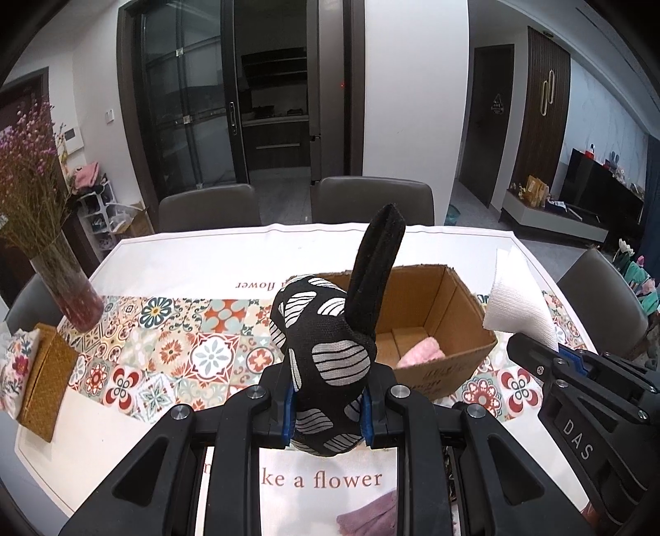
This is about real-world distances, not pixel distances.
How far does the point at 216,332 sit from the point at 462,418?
18.21 inches

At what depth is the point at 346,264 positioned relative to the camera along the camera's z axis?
23.36 inches

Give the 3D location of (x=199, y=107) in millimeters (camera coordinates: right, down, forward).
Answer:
(-801, -1089, 1174)

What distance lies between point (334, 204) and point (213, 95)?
1.219m

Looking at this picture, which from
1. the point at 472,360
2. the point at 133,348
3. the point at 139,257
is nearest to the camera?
the point at 472,360

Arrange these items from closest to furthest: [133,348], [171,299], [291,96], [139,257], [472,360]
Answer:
[472,360] < [133,348] < [171,299] < [139,257] < [291,96]

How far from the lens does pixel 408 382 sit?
0.258 m

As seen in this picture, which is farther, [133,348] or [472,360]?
[133,348]

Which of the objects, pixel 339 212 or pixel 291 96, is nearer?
pixel 339 212

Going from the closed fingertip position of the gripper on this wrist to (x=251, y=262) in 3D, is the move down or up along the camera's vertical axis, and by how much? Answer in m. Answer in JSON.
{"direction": "up", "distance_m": 0.080}

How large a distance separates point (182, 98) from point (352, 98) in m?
1.076

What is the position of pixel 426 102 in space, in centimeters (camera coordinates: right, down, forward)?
(55.0, -98.8, 106.8)

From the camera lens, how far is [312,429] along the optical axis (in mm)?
90

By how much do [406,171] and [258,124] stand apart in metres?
2.386

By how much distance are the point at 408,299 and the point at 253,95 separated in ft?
12.640

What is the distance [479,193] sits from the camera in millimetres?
2736

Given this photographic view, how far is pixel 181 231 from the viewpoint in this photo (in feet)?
2.450

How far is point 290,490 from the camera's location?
0.249 metres

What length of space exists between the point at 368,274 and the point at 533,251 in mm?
2743

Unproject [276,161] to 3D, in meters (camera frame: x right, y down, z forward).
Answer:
(-0.700, -1.660, 3.226)

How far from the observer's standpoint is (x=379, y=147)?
4.236ft

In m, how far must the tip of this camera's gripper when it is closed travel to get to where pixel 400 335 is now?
0.326

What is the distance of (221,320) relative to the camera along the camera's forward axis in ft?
1.538

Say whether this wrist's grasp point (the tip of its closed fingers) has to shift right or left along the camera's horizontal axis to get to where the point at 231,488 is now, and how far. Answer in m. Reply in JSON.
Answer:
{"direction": "left", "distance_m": 0.021}

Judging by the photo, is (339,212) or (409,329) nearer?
(409,329)

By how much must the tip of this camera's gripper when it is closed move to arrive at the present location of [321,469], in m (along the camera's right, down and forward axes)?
(-0.008, 0.220, 0.143)

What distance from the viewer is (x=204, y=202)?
72.0cm
